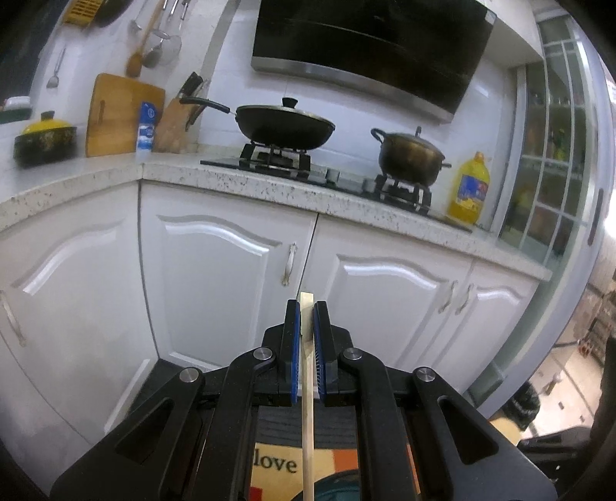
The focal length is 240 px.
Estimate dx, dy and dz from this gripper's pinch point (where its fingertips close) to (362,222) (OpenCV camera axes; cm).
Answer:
(11.8, -9.7, 34.6)

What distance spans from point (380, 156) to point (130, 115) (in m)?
0.895

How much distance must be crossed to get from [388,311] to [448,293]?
183 mm

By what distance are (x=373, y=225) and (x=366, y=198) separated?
0.076m

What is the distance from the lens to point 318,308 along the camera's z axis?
11.1 cm

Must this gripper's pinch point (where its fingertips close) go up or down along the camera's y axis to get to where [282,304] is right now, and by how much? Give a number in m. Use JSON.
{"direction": "down", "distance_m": 0.096}

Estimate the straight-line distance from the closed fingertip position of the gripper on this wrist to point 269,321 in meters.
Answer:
0.513

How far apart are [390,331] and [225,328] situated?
18.52 inches

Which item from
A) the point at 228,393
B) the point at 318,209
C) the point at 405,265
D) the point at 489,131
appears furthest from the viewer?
the point at 489,131

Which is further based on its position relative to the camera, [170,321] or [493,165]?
[493,165]

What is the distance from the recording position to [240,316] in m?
0.612

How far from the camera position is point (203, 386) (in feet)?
0.212

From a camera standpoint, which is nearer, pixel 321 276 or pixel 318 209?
pixel 318 209

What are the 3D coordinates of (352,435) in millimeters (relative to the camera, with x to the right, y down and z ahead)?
(176, 674, 672)

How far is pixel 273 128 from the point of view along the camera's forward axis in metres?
0.604

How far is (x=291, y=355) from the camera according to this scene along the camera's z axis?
81 mm

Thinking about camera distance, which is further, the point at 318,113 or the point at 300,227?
the point at 318,113

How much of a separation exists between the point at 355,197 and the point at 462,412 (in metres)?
0.479

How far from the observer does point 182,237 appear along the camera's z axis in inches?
20.63

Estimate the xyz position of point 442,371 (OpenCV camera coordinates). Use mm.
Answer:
(521, 452, 707)

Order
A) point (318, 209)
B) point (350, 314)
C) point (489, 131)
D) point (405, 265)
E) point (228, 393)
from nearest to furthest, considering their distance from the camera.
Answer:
point (228, 393) → point (318, 209) → point (405, 265) → point (350, 314) → point (489, 131)

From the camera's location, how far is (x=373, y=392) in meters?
0.061

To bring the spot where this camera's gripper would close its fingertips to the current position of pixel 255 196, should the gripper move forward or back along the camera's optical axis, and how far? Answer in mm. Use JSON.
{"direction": "forward", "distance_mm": 333}

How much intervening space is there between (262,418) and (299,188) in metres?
0.777

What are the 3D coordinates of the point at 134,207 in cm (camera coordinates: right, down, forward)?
(-42.6, -11.2, 47.6)

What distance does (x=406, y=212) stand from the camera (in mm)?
511

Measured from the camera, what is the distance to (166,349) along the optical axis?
2.298 ft
